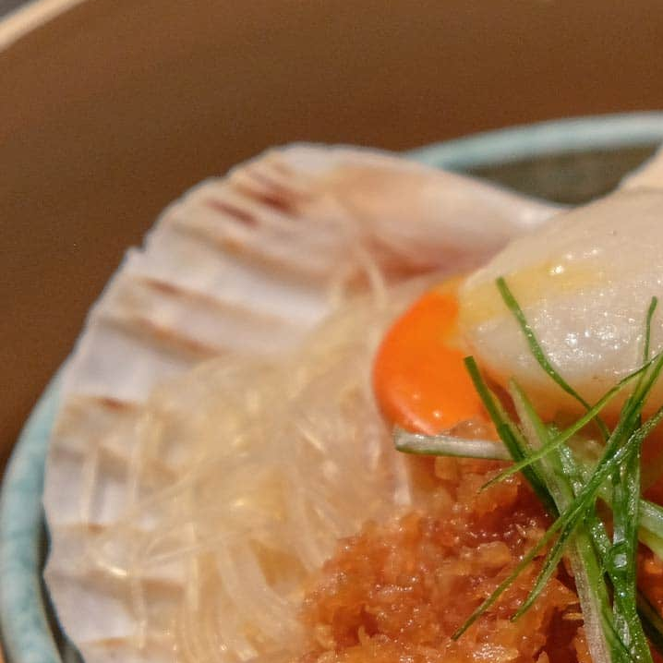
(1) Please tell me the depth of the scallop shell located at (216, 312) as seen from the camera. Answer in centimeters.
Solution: It's about 27.6 centimetres away.
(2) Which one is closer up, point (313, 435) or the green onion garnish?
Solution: Going with the green onion garnish.
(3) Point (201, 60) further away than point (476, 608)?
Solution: yes
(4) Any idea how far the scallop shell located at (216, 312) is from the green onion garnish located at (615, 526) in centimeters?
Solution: My estimate is 9.1 centimetres.
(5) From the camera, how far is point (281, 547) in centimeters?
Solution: I'd say 24.0 centimetres.
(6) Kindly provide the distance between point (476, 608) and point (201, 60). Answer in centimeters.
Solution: approx 12.2 centimetres
